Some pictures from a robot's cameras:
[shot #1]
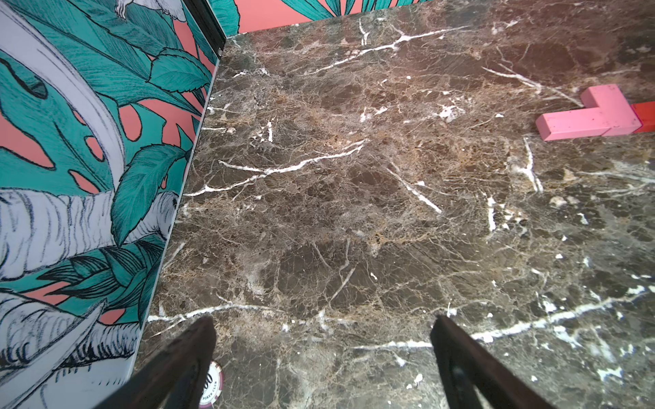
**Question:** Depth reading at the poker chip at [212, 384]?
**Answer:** 250 mm from the camera.

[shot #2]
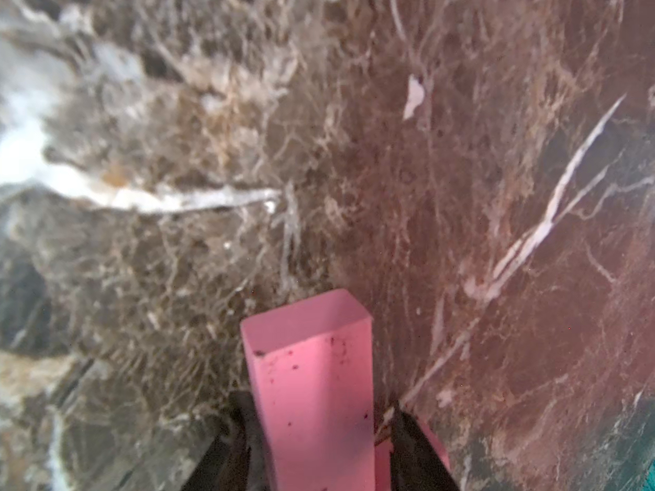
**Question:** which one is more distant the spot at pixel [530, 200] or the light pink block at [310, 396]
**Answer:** The spot at pixel [530, 200] is more distant.

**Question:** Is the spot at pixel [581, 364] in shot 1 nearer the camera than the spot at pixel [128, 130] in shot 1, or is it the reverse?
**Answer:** The spot at pixel [581, 364] in shot 1 is the nearer one.

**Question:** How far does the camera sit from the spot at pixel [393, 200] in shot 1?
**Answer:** It's about 292 mm away.

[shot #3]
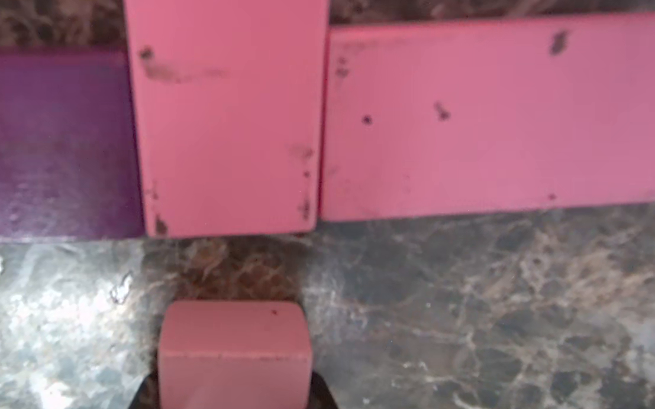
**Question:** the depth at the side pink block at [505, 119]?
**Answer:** It's roughly 71 mm from the lens.

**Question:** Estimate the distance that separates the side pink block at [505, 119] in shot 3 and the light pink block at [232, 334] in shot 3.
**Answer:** 59 mm

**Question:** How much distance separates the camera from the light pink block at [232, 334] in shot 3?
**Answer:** 79 mm or so.

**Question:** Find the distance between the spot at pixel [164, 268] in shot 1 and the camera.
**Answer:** Roughly 313 mm from the viewpoint.

